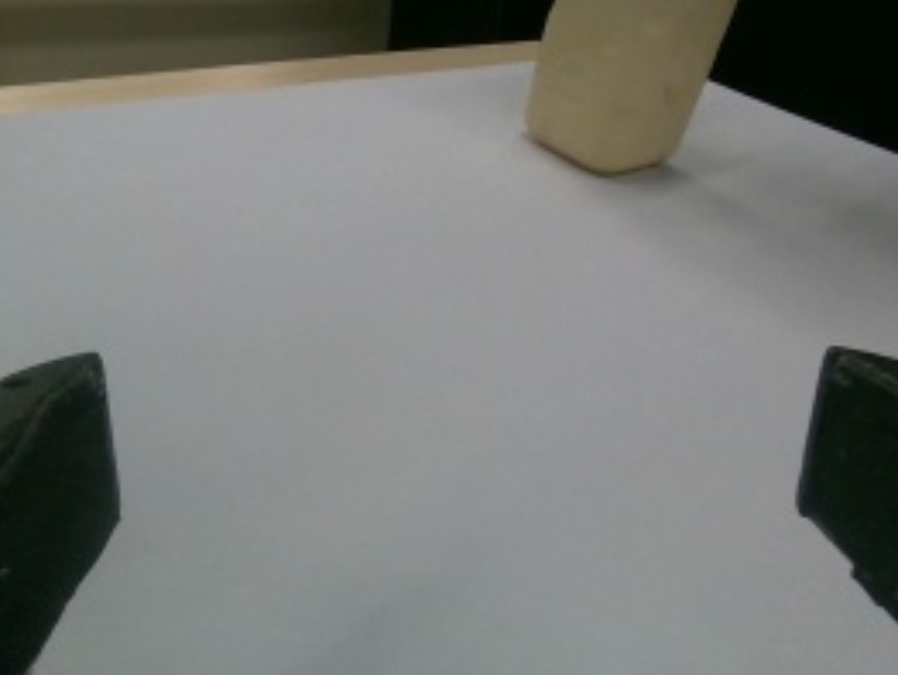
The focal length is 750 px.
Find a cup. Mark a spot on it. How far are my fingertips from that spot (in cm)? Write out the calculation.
Where the fingertips would meet: at (448, 382), depth ≈ 11.4 cm
Cup: at (632, 59), depth ≈ 40.5 cm
Ahead = object depth - fingertip depth = 40.5 - 11.4 = 29.1 cm
Right of the fingertips ≈ 12.5 cm
Down from the fingertips ≈ -15.7 cm
Distance = √(ahead² + right² + down²) = √(29.1² + 12.5² + (-15.7)²) = 35.3 cm
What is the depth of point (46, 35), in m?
1.433
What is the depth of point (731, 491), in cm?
24.9
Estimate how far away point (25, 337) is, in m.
0.259
